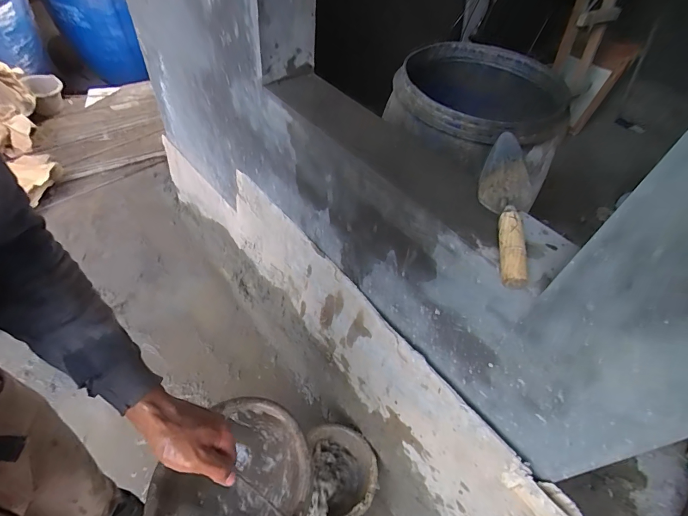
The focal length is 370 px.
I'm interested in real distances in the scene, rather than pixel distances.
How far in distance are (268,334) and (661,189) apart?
4.355ft

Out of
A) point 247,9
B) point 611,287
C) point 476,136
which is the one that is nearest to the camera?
point 611,287

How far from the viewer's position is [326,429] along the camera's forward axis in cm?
114.8

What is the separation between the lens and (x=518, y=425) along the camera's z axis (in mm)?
668

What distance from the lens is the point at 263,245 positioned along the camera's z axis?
124.3 cm

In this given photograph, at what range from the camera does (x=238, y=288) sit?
4.954ft

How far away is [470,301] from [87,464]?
0.705 metres

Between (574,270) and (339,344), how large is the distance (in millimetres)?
714

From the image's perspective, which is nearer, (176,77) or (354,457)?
(354,457)

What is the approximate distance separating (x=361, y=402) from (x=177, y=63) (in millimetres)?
1213

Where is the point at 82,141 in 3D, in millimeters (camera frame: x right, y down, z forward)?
(-1655, -739, 2322)

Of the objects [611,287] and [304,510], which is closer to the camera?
[611,287]

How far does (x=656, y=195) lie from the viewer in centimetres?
35.7

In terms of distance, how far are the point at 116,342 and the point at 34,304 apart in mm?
86

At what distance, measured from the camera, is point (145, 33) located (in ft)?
4.194

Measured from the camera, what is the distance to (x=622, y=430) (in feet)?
1.664

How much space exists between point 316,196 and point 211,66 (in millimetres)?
488

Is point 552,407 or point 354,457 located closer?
point 552,407

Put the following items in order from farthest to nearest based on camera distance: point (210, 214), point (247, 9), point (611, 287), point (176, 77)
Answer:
point (210, 214), point (176, 77), point (247, 9), point (611, 287)

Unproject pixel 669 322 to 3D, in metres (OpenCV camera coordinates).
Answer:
(0.350, 0.069, 0.394)

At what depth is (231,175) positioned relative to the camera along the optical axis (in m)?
1.244

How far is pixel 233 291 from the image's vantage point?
5.101ft

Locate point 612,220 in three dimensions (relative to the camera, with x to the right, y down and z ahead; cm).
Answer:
(29.3, -4.1, 39.9)
